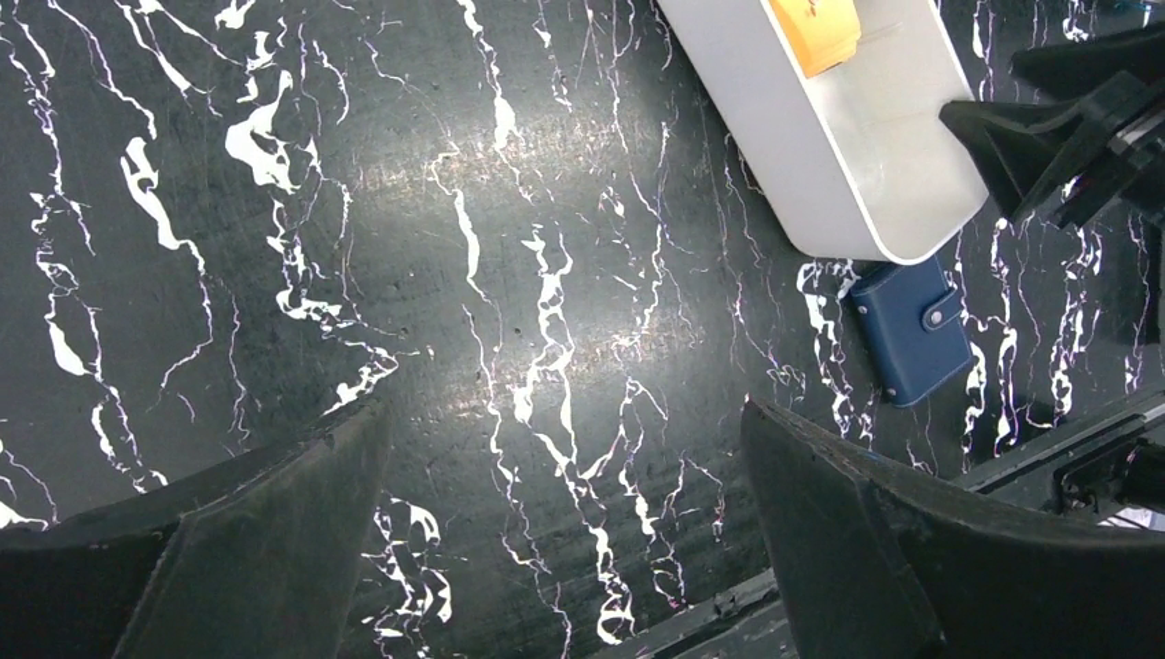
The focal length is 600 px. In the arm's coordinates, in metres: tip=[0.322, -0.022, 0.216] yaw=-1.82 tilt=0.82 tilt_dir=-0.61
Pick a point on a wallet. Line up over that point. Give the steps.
Wallet: at (908, 301)
Where the gripper would land: (441, 325)
Offset right in the picture ≈ 0.332 m
Offset up in the picture ≈ 0.008 m
Picture right, in the arm's axes = (cos(yaw), sin(yaw)) = (cos(-1.82), sin(-1.82)) = (-0.247, -0.969)
Picture up, in the arm's axes = (-sin(yaw), cos(yaw)) = (0.969, -0.247)
Move = offset right × picture right + offset up × picture up = 0.332 × (-0.247, -0.969) + 0.008 × (0.969, -0.247) = (-0.074, -0.324) m
New position = tip + move = (0.322, -0.022) + (-0.074, -0.324) = (0.248, -0.346) m
Distance to move = √((-0.074)² + (-0.324)²) = 0.332 m
Already lined up (within 0.02 m)? 0.332 ≥ 0.02, so no
